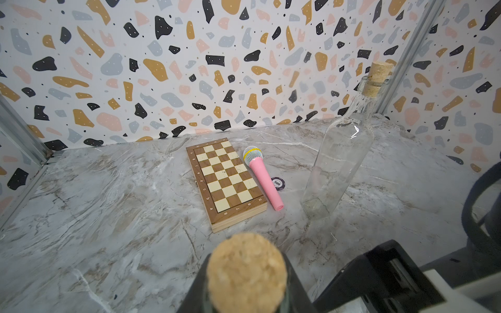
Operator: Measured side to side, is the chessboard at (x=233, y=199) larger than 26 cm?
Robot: no
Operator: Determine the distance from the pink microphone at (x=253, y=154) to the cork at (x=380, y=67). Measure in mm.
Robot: 289 mm
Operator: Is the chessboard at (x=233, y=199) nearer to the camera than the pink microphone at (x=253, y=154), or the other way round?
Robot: the chessboard
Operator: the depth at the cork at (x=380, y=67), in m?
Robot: 0.201 m
